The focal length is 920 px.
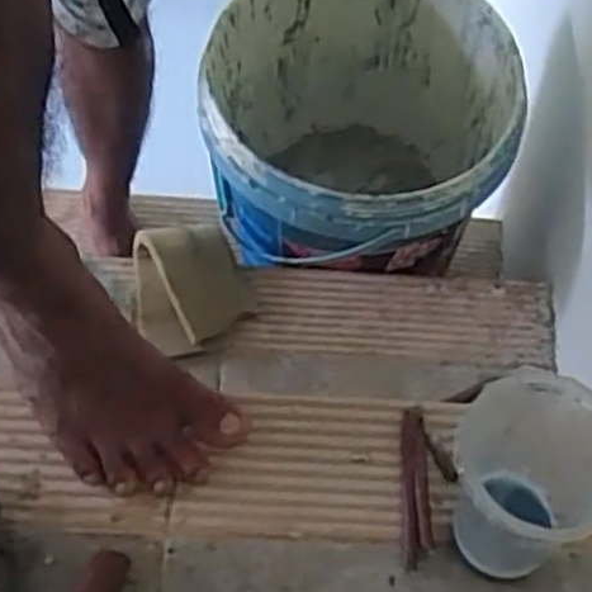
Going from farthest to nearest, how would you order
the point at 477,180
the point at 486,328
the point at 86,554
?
the point at 486,328
the point at 477,180
the point at 86,554

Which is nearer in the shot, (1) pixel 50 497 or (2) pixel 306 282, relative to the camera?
(1) pixel 50 497

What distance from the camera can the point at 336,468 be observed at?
0.62m

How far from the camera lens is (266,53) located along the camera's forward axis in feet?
3.33

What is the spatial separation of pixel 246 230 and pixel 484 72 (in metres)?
0.30

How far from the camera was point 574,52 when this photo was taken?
930 millimetres

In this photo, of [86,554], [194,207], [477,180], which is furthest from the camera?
[194,207]

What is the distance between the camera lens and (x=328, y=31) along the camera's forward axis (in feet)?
3.40

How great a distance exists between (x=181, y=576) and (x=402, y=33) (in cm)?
66.6

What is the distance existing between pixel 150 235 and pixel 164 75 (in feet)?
0.60

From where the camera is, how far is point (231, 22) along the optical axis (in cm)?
91.4

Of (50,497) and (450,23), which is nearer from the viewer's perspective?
(50,497)

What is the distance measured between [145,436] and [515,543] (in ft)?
0.81

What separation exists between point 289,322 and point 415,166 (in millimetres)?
331

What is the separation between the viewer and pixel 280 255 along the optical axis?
96.4 cm

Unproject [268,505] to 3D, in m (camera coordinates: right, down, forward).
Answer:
(-0.018, 0.138, 0.609)

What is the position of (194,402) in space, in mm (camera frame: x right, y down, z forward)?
(-66, 70, 612)

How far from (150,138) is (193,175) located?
9.8cm

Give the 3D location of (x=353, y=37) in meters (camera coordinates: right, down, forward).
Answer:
(0.065, -0.296, 1.049)

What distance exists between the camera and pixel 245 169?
84.0cm

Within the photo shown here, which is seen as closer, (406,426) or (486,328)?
(406,426)

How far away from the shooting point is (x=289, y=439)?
0.63m

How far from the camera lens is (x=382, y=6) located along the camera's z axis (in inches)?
39.51
